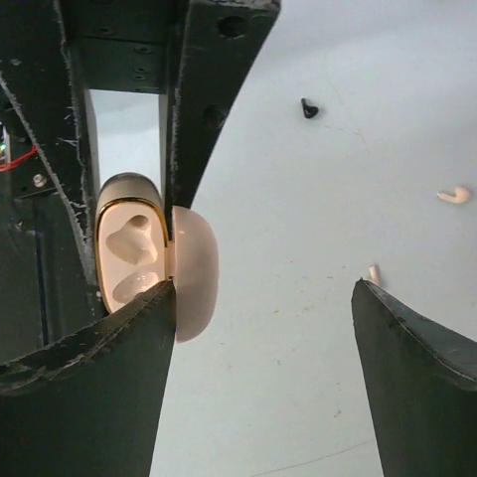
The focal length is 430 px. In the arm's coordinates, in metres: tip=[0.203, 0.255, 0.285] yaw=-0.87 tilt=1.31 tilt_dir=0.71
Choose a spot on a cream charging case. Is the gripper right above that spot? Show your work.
Cream charging case: pixel (140, 258)
Going straight down, the gripper lands at: (274, 378)
Error right in the picture ≈ -0.040 m
Error up in the picture ≈ 0.006 m
Picture right, in the arm's axes = (cos(yaw), sin(yaw)) = (cos(-0.87), sin(-0.87)) = (0.645, -0.764)
Picture up, in the arm's axes = (-sin(yaw), cos(yaw)) = (0.764, 0.645)
Move = error right × picture right + error up × picture up = -0.040 × (0.645, -0.764) + 0.006 × (0.764, 0.645) = (-0.021, 0.034) m
Goal = tip + move = (0.203, 0.255) + (-0.021, 0.034) = (0.182, 0.289) m
Length of the move = √((-0.021)² + 0.034²) = 0.040 m
Lined up (within 0.02 m)? 0.040 ≥ 0.02, so no
